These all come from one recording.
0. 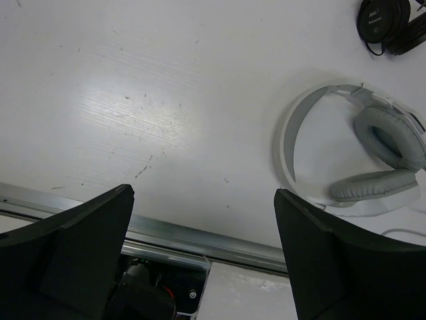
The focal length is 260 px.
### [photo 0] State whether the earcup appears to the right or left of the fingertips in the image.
Right

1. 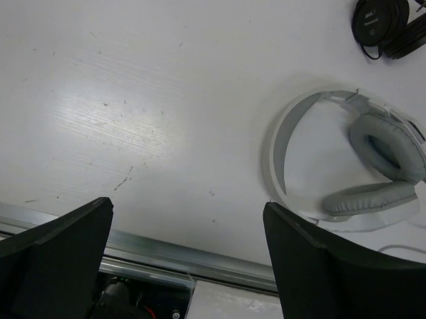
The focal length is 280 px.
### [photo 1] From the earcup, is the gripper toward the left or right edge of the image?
Left

